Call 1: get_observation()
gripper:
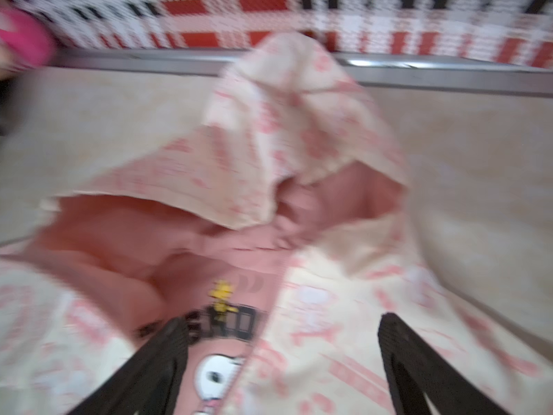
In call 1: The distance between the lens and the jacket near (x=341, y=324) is 19 cm.
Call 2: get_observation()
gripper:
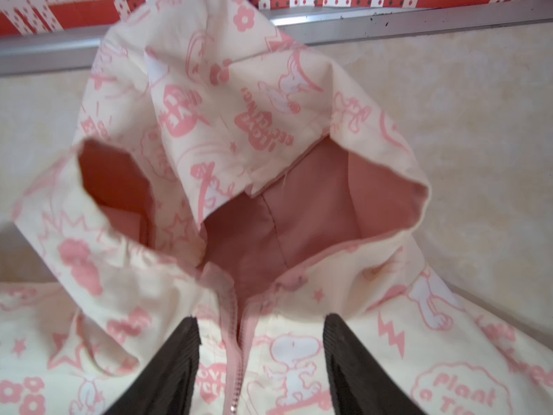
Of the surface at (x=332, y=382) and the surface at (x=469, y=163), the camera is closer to the surface at (x=332, y=382).
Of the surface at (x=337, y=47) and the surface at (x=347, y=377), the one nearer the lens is the surface at (x=347, y=377).
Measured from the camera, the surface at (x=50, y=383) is 14 cm away.
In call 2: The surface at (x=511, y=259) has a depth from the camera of 18 cm.
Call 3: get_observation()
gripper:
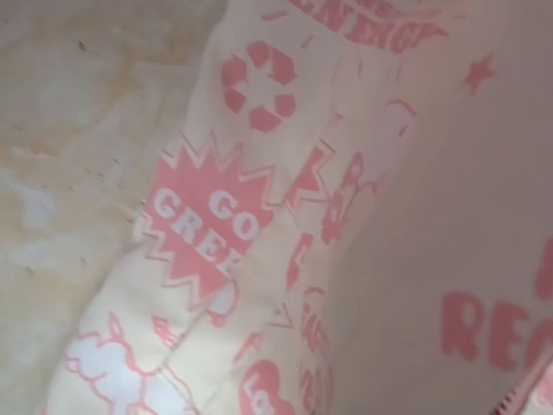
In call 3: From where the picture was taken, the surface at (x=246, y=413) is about 17 cm away.
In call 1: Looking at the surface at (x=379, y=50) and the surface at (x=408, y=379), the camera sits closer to the surface at (x=408, y=379).
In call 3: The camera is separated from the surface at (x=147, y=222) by 19 cm.
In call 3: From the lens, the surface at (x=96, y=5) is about 19 cm away.
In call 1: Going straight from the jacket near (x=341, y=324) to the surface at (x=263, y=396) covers 9 cm.
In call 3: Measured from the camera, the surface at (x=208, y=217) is 18 cm away.
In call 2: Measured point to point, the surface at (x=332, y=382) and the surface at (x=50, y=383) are 17 cm apart.
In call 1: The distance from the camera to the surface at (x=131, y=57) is 39 cm.
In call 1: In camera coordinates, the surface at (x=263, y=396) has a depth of 20 cm.
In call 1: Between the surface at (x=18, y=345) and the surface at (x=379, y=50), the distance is 54 cm.
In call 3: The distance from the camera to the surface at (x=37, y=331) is 20 cm.
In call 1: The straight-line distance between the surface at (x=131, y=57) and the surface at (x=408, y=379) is 52 cm.
